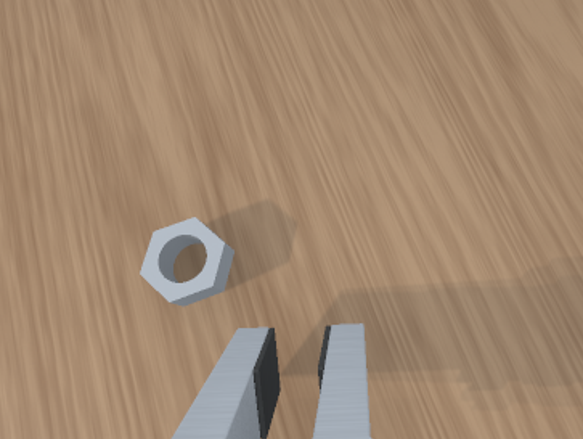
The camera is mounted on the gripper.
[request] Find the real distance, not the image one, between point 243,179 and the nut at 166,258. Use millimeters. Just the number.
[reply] 30
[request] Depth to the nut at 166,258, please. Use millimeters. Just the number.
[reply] 141
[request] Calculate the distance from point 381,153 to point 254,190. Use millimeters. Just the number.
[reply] 39
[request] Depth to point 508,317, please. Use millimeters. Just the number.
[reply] 127
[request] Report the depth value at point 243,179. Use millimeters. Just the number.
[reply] 150
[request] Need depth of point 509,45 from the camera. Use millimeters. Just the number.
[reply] 148
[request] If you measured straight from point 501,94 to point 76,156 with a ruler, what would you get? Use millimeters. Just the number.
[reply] 131
